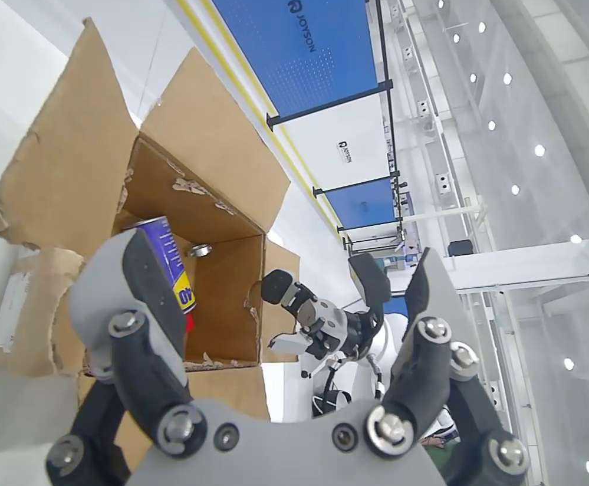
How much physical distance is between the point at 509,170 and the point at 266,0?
5757mm

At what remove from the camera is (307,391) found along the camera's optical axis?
2.736 m

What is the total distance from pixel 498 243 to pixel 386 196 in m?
3.331

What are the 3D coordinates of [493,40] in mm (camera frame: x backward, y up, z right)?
(-5193, 3942, 3883)

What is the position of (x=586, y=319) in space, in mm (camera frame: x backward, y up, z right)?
(-4418, -1285, 4833)

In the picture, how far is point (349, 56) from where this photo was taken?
211.8 centimetres

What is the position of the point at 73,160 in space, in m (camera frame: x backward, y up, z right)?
(-0.176, 0.054, -0.145)

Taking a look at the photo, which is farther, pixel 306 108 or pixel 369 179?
pixel 369 179

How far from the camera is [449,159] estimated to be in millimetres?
6051

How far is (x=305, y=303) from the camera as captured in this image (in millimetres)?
399

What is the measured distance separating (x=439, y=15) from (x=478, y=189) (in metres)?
4.044

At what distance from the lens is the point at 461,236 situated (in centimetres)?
600.7

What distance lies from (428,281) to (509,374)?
7.157 metres

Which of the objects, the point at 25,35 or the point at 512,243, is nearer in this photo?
the point at 25,35

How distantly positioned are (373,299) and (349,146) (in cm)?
301.5

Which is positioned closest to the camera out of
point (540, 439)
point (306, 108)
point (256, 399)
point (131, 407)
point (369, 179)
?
point (131, 407)

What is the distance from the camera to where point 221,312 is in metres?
0.517

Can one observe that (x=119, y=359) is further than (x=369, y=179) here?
No

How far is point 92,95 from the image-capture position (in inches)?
7.62

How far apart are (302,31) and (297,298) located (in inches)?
87.63

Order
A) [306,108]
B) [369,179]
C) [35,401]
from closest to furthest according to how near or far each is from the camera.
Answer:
[35,401]
[306,108]
[369,179]

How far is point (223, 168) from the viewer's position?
15.88 inches

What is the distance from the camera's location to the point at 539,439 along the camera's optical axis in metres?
4.670
